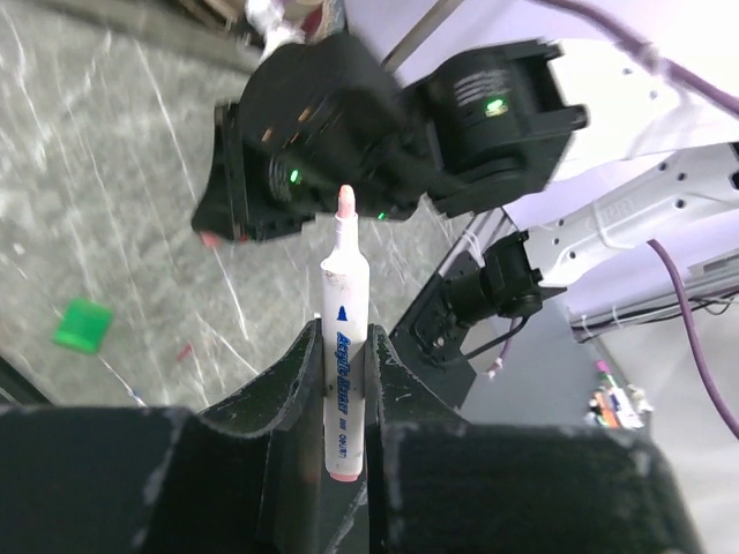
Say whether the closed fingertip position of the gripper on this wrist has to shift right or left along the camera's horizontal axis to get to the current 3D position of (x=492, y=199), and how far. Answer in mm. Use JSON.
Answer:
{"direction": "right", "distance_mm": 75}

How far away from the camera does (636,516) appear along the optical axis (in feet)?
0.102

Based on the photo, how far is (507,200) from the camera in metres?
0.254

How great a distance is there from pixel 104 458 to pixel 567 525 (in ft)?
0.110

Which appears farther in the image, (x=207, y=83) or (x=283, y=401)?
(x=207, y=83)

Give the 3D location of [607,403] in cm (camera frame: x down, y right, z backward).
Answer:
(21.5, 41.8, -78.2)

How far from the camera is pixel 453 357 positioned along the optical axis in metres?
0.552

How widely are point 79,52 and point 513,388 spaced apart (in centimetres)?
61.7

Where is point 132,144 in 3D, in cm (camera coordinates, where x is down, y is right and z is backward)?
(-11.6, -20.2, -38.4)

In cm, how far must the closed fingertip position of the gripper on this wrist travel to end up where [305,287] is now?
30.9

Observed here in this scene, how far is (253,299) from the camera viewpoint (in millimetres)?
408

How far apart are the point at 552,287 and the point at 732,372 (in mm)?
668

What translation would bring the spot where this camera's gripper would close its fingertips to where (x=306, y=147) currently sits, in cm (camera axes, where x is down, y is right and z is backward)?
(-8.0, -2.3, -6.4)

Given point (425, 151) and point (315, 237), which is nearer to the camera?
point (425, 151)

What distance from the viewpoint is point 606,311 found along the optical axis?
0.798 meters

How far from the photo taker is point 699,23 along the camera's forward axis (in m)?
0.556

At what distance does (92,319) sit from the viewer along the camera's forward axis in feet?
0.995

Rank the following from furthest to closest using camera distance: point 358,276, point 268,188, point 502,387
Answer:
1. point 502,387
2. point 268,188
3. point 358,276

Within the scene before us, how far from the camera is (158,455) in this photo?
34 millimetres

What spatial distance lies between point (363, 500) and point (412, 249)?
312mm

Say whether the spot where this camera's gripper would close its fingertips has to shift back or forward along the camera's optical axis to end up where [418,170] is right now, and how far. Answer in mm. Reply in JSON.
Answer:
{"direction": "forward", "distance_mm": 88}

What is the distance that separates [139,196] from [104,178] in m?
0.028

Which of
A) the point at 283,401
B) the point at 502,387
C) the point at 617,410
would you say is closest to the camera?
the point at 283,401

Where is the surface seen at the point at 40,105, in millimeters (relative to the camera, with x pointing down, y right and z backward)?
(-135, -253, -346)

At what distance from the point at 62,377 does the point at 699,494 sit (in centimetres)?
131.6

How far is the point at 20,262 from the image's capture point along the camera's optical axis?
300 millimetres

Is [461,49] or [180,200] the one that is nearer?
[180,200]
